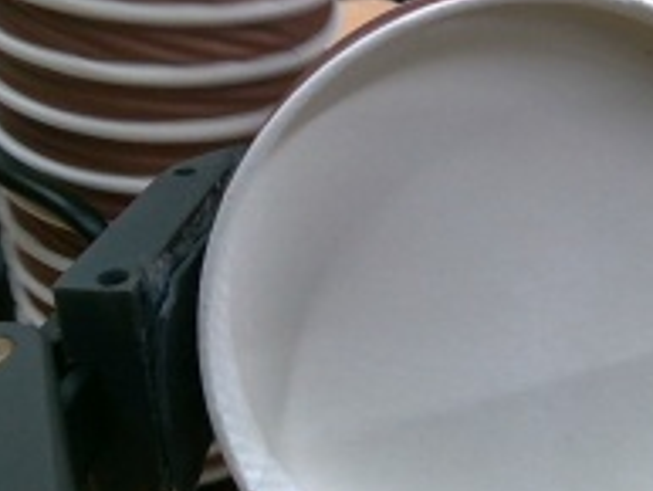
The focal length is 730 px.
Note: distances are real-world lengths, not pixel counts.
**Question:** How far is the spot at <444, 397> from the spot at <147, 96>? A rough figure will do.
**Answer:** 10cm.

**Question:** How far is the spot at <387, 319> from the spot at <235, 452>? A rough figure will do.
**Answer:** 2cm.

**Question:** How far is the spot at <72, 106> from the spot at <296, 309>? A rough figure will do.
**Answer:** 10cm.

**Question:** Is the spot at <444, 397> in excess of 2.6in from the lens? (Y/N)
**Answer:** Y.

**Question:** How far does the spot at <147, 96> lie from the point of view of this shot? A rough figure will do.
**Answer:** 16cm.

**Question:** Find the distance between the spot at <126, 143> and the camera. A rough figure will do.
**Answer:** 17cm.

